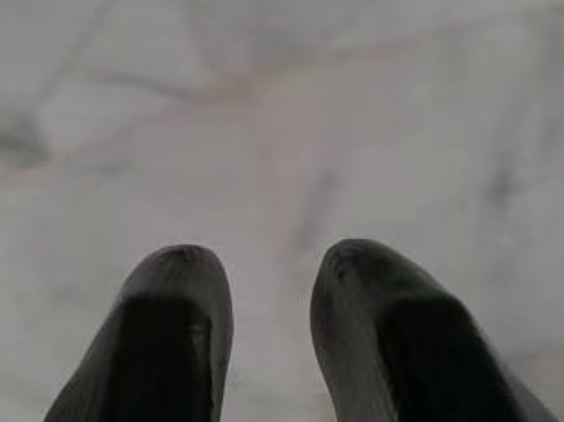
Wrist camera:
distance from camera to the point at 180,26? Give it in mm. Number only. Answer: 820
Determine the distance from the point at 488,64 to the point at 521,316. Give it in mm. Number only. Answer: 265
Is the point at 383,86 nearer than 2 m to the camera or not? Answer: Yep.
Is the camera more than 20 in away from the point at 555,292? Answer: Yep.
